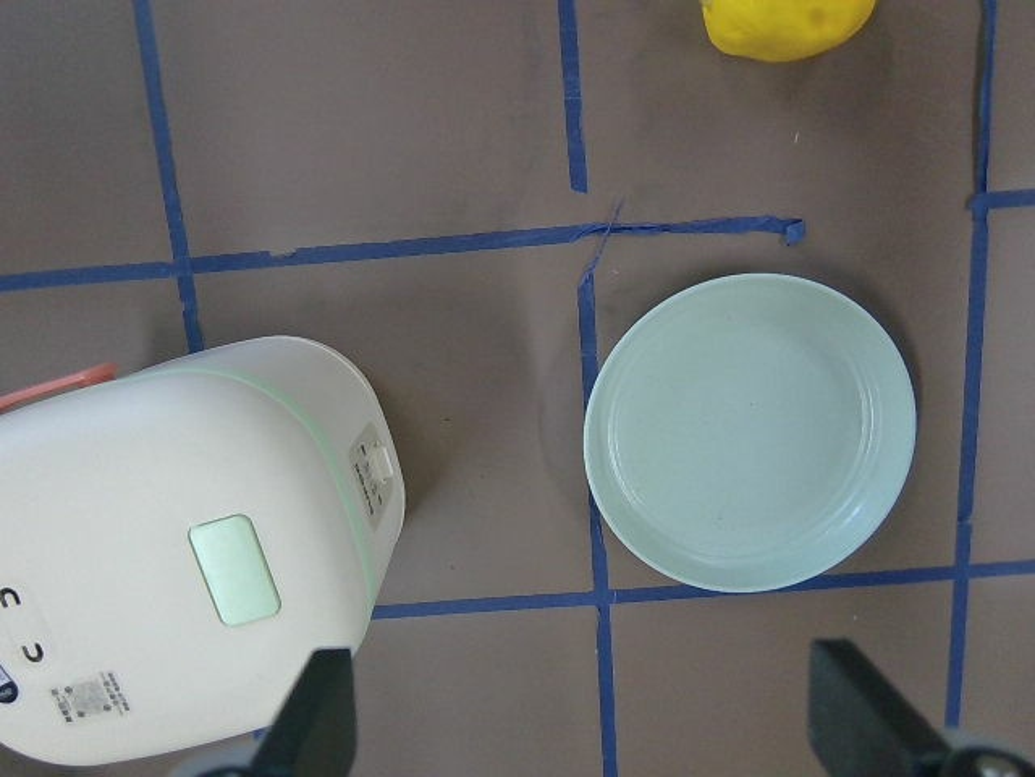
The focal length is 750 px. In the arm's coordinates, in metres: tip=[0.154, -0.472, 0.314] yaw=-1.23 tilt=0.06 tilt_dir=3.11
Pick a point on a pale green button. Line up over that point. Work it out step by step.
Pale green button: at (228, 551)
Going straight down, the gripper lands at: (553, 404)
Error right in the image ≈ -0.132 m
Error up in the image ≈ -0.024 m
Image right, in the arm's axes = (cos(yaw), sin(yaw)) = (cos(-1.23), sin(-1.23)) = (0.334, -0.942)
Image up, in the arm's axes = (-sin(yaw), cos(yaw)) = (0.942, 0.334)
Move = error right · image right + error up · image up = -0.132 · (0.334, -0.942) + (-0.024) · (0.942, 0.334) = (-0.067, 0.116) m
New position = tip + move = (0.154, -0.472) + (-0.067, 0.116) = (0.087, -0.356) m
Length of the move = √((-0.067)² + 0.116²) = 0.134 m
Already lined up (within 0.02 m)? 0.134 ≥ 0.02, so no
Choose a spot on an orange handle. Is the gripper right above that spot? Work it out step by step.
Orange handle: at (102, 373)
Going straight down, the gripper lands at: (553, 404)
Error right in the image ≈ -0.201 m
Error up in the image ≈ 0.041 m
Image right, in the arm's axes = (cos(yaw), sin(yaw)) = (cos(-1.23), sin(-1.23)) = (0.334, -0.942)
Image up, in the arm's axes = (-sin(yaw), cos(yaw)) = (0.942, 0.334)
Move = error right · image right + error up · image up = -0.201 · (0.334, -0.942) + 0.041 · (0.942, 0.334) = (-0.029, 0.203) m
New position = tip + move = (0.154, -0.472) + (-0.029, 0.203) = (0.125, -0.269) m
Length of the move = √((-0.029)² + 0.203²) = 0.205 m
Lined up (within 0.02 m)? 0.205 ≥ 0.02, so no
